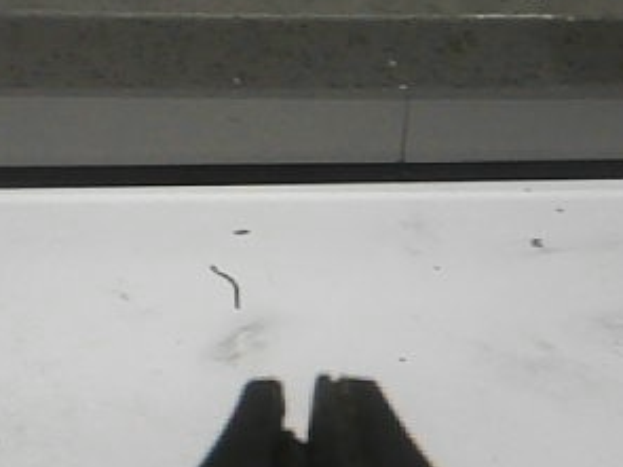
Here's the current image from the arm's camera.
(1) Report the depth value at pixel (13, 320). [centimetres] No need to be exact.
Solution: 45 centimetres.
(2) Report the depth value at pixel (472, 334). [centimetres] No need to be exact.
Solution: 45 centimetres.
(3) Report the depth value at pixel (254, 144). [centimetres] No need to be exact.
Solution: 55 centimetres.
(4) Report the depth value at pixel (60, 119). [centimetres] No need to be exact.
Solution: 53 centimetres.
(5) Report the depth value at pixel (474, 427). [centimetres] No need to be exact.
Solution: 40 centimetres.
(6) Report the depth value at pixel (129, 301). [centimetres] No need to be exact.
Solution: 46 centimetres.
